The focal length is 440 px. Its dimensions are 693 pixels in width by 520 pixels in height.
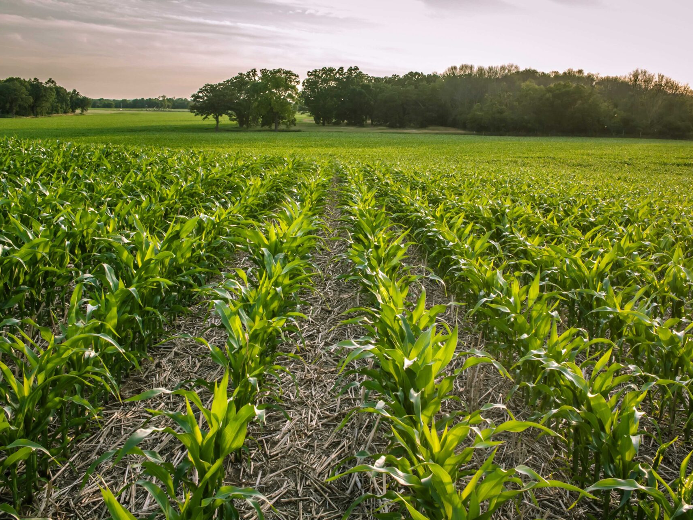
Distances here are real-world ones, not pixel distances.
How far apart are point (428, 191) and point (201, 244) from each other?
5818mm

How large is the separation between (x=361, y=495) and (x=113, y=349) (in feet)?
5.25

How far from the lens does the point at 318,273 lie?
3826 millimetres

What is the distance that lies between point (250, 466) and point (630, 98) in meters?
87.7

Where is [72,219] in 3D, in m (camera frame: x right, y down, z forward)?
(-2.72, -0.40, 4.45)

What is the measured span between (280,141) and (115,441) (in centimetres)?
3805

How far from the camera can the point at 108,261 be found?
12.4ft

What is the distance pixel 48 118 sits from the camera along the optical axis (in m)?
78.7

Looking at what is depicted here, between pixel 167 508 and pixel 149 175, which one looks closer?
pixel 167 508

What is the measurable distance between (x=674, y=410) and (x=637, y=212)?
5.63 meters

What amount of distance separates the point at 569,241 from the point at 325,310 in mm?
3400

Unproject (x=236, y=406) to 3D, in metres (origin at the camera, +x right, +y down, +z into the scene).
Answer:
(-0.59, 0.79, 2.39)

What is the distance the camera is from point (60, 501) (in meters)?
2.17

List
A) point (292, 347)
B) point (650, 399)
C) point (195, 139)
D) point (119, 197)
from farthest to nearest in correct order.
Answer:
point (195, 139)
point (119, 197)
point (292, 347)
point (650, 399)

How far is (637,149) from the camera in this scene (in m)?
36.8

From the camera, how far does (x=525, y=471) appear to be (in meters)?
1.71

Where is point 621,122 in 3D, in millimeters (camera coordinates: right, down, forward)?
(42046, -21021, 66019)

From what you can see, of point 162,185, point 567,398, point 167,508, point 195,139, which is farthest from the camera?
point 195,139

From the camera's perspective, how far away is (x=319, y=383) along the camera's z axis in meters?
3.30

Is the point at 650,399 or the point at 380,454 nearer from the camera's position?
the point at 380,454

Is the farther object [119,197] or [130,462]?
[119,197]

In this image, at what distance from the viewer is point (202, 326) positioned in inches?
159

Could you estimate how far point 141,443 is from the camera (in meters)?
2.64
